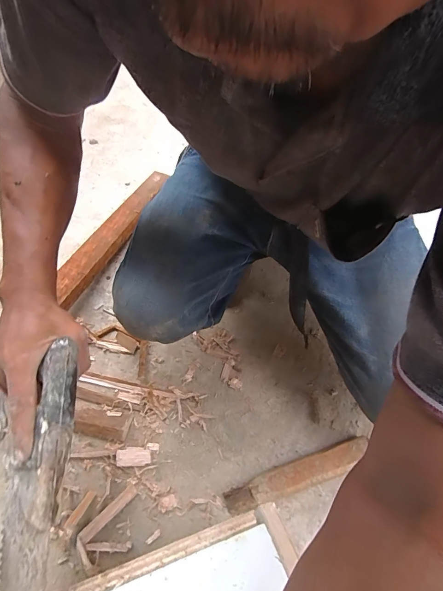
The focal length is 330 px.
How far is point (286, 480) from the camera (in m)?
0.46
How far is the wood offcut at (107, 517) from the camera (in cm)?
43.7
